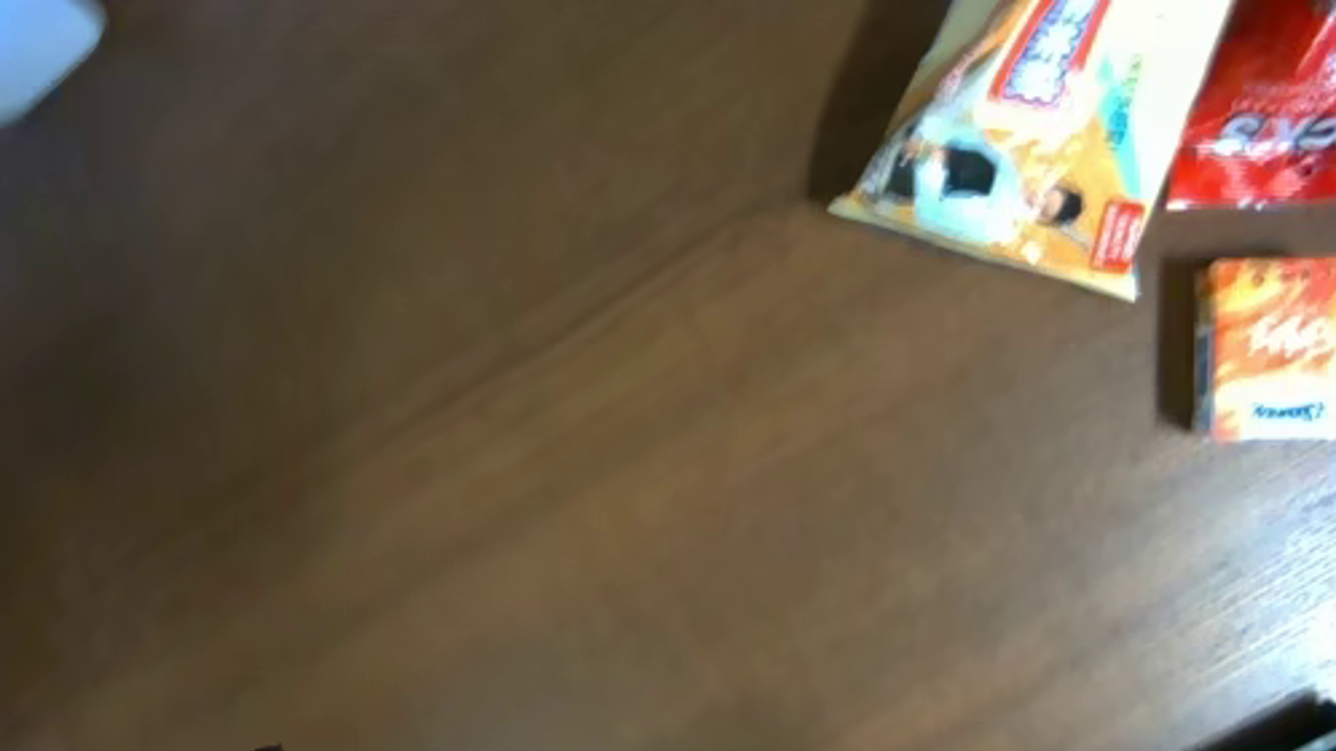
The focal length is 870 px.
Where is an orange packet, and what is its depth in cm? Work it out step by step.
Location: (1272, 299)
Endpoints: (1272, 437), (1278, 257)
Size in the image = √((1278 - 1272)² + (437 - 257)²) = 180 px
Real size ≈ 7.4 cm
Depth = focal length × real size / size in the image = 870 × 7.4 / 180 = 35.8 cm
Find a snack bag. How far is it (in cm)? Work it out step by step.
Location: (1015, 172)
Endpoints: (919, 70), (1174, 153)
Size in the image = √((1174 - 919)² + (153 - 70)²) = 268 px
Real size ≈ 10.9 cm
Depth = focal length × real size / size in the image = 870 × 10.9 / 268 = 35.4 cm
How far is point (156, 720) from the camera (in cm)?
47.3
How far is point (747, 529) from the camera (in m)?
0.42
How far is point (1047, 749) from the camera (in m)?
0.40
